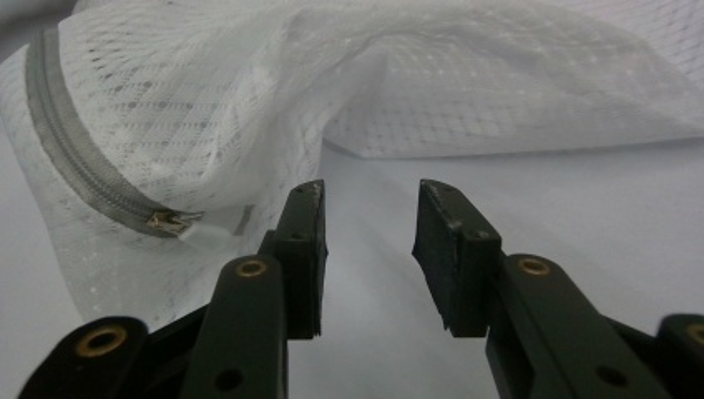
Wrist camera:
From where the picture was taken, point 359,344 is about 5.0 inches away.
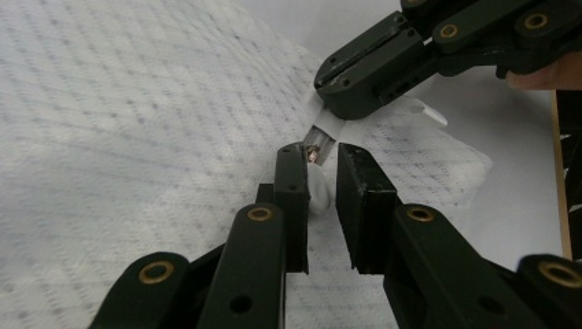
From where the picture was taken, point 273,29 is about 5.6 inches away.
